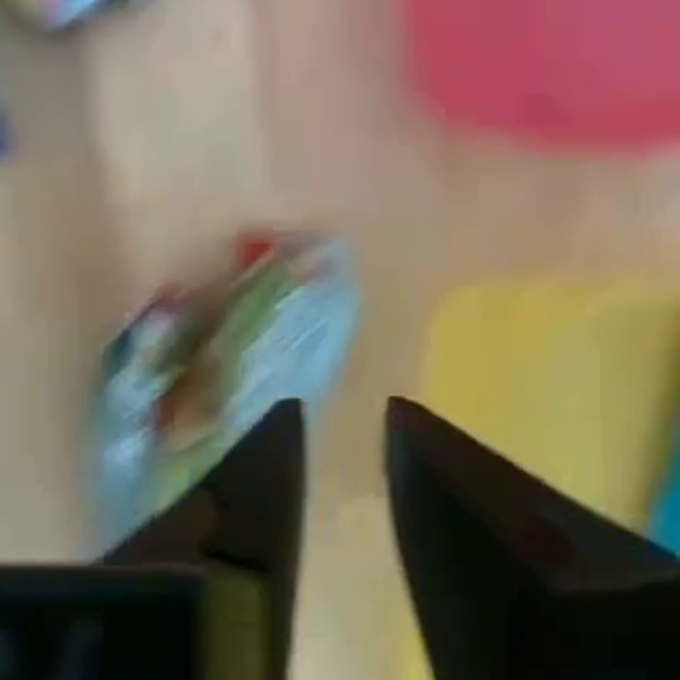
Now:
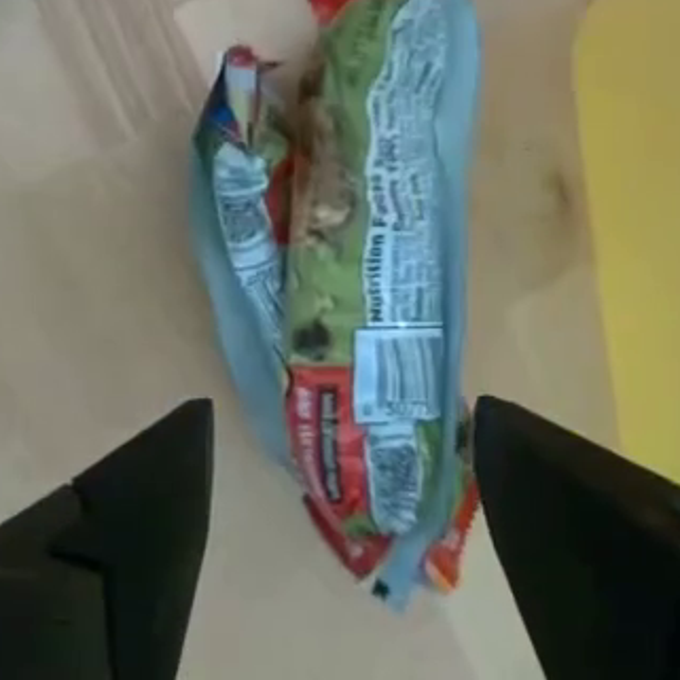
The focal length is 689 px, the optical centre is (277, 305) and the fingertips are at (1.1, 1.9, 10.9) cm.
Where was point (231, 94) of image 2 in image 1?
[149, 329]
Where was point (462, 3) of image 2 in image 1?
[347, 287]
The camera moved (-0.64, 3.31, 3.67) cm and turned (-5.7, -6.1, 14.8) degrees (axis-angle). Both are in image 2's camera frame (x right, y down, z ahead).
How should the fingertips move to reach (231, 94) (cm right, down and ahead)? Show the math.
Same point in image 1: (149, 329)
Lens distortion: small
Without the rotation = (149, 329) rotated by (5.7, 6.1, -14.8) degrees = (224, 283)
Disparity in y = 283 - 94 = 189 px
Pixels from centre = 283 - 305 = -22 px
Depth = (focal length * move down - pixels from centre * move ahead) / disparity = (689 * 3.31 - (-22) * 3.67) / 189 = (2280.59 - (-80.74)) / 189 = 2361.33 / 189 = 12.5 cm
Right of the camera = (x - centre x) * depth / focal length = (231 - 277) * 12.5 / 689 = -0.8 cm
Down from the camera = (y - centre y) * depth / focal length = (94 - 305) * 12.5 / 689 = -3.8 cm
From the fingertips = (right, down, depth) - fingertips = (-0.8, -3.8, 12.5) - (1.1, 1.9, 10.9) = (-1.9, -5.7, 1.6) cm
If I closed now, would that point be between the fingertips? no
